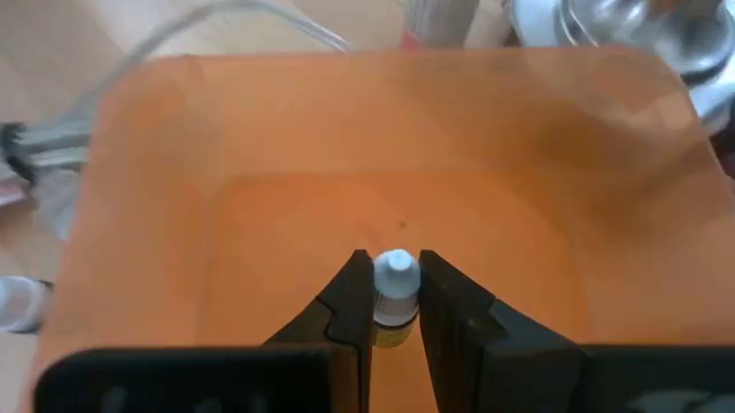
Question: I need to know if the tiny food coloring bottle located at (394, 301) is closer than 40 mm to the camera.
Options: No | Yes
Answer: No

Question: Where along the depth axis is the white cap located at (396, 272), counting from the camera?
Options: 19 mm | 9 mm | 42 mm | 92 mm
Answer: 92 mm

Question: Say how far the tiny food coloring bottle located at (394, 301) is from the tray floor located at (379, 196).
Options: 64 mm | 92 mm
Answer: 92 mm

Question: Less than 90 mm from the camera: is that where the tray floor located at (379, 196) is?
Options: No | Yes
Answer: No

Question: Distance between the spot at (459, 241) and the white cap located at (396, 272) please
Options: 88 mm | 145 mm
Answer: 88 mm

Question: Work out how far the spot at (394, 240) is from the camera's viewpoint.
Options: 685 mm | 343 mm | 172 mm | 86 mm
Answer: 172 mm

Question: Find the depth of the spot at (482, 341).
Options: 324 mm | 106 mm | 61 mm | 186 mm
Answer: 61 mm

